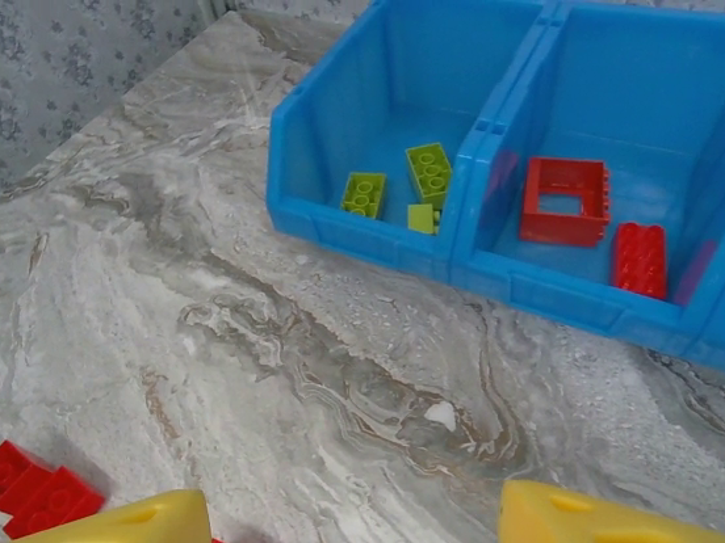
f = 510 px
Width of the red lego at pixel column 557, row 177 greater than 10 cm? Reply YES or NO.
NO
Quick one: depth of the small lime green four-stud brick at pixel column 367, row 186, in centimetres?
Seen from the camera, the small lime green four-stud brick at pixel column 367, row 186 lies at a depth of 44.0 cm.
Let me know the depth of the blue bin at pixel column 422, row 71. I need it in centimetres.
Looking through the camera, the blue bin at pixel column 422, row 71 is about 48.4 cm away.
